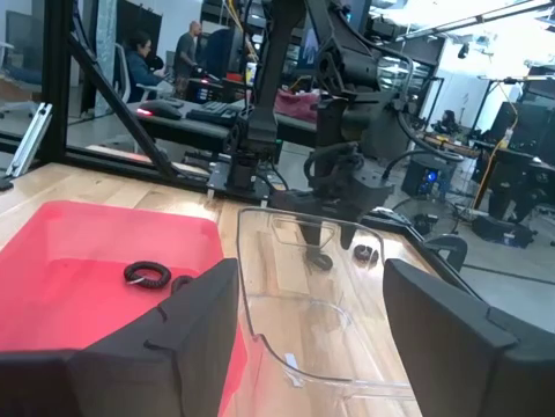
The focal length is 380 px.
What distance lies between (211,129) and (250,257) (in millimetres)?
536

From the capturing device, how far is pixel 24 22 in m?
3.879

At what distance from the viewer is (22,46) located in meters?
3.942

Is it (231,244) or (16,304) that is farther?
(231,244)

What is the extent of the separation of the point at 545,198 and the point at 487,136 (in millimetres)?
1020

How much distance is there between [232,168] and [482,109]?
4976 mm

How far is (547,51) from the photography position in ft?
14.898

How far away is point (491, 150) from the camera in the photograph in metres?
4.217

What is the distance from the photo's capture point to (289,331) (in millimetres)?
407

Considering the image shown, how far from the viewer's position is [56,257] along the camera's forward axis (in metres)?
0.421

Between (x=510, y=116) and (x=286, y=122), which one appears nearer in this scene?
(x=286, y=122)

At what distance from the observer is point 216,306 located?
3.07 inches

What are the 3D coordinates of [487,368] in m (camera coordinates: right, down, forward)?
(0.035, 0.027, 0.062)

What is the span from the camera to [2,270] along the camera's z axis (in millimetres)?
309

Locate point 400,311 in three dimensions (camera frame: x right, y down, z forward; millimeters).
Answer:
(31, 26, 93)

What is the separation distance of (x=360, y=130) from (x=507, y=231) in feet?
13.977

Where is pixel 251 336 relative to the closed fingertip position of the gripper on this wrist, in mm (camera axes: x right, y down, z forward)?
(-38, 111, 273)

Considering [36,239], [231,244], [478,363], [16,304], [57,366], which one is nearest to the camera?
[57,366]

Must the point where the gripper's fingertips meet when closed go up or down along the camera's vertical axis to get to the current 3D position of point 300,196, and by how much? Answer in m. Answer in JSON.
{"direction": "up", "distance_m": 0.035}

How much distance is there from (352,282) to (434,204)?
3346mm

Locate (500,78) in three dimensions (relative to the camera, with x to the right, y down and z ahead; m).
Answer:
(2.843, -1.661, 4.733)

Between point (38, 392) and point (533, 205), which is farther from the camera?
point (533, 205)

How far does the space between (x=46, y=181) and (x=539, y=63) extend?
564.9 cm

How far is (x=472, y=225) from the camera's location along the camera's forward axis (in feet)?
13.238

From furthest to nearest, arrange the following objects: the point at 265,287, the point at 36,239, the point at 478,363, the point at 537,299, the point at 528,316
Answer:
1. the point at 537,299
2. the point at 528,316
3. the point at 265,287
4. the point at 36,239
5. the point at 478,363

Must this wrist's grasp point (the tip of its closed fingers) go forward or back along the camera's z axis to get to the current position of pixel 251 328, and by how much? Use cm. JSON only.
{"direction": "forward", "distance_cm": 27.3}

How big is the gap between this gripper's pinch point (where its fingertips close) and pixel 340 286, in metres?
0.432
